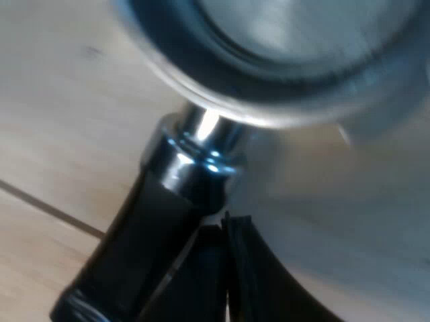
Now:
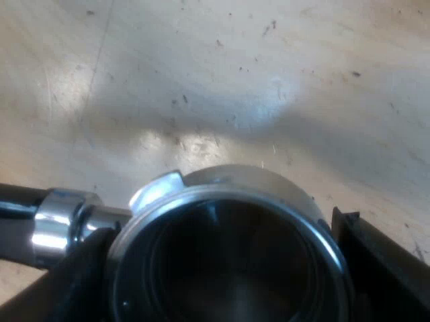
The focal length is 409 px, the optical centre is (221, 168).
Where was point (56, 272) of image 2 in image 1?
on the gripper
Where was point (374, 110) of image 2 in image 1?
out of view
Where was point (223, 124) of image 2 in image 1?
out of view
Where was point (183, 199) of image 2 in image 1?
moved
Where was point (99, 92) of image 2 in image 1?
out of view
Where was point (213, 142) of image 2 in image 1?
out of view
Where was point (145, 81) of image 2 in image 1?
out of view
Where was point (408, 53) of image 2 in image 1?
out of view
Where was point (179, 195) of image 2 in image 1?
moved
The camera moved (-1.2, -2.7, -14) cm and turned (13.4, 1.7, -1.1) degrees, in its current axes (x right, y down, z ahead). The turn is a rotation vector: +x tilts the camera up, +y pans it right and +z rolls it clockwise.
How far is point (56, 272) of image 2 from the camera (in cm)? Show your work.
Match in image 1: it moves with the camera, so can't triangulate
Depth by eye ~ 8.2 cm
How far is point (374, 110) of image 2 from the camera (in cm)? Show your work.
Match in image 1: out of view, so can't triangulate
Depth by eye ~ 22.2 cm
